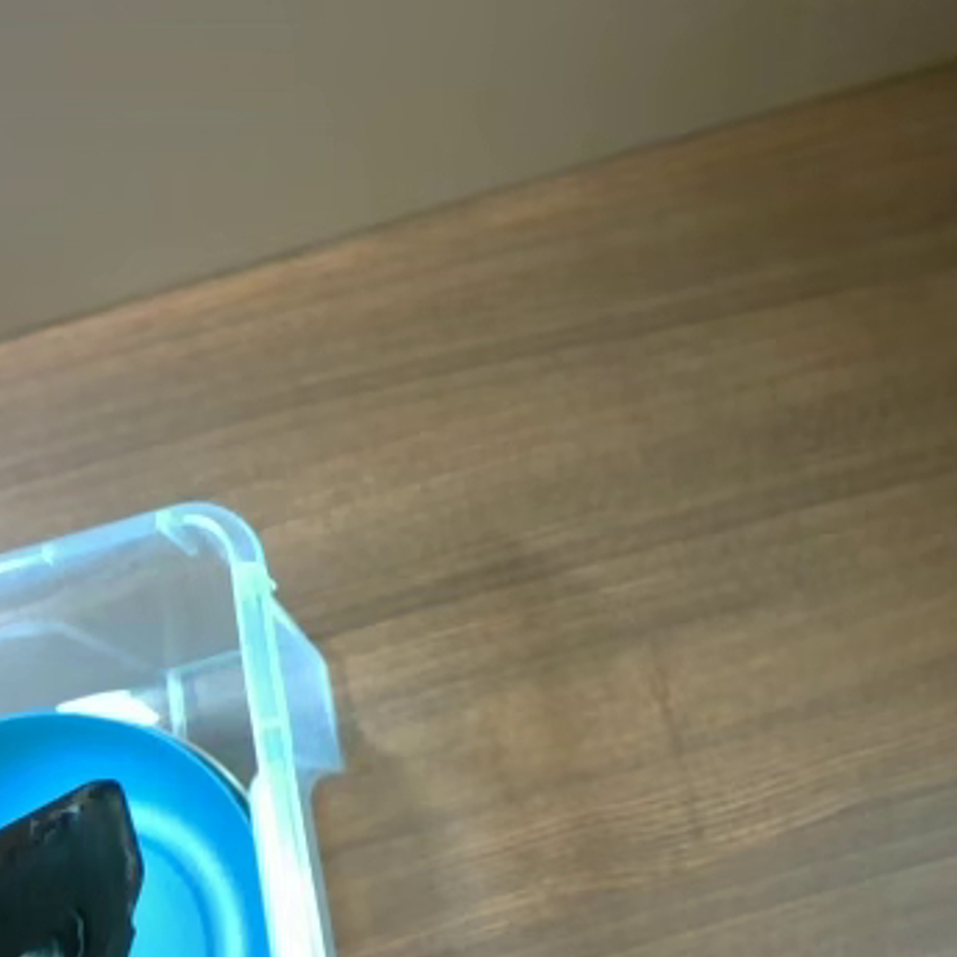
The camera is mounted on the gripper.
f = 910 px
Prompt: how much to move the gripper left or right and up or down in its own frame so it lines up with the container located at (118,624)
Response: Left 7.7in, down 5.1in

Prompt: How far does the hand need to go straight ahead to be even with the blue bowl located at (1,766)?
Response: About 8.5in

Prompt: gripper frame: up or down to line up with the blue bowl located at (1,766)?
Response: Down

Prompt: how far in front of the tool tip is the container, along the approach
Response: About 9.5in

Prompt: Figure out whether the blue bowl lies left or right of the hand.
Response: Left

